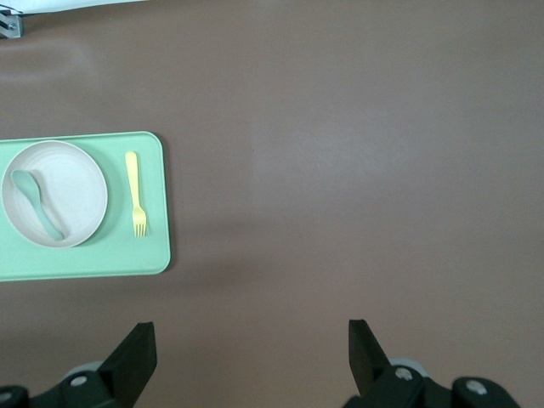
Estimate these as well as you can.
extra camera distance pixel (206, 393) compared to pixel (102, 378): 527 mm.
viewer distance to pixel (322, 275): 613 mm.
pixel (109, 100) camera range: 604 mm.
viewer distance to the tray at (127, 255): 620 mm.
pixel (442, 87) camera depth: 582 mm.
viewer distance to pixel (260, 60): 590 mm.
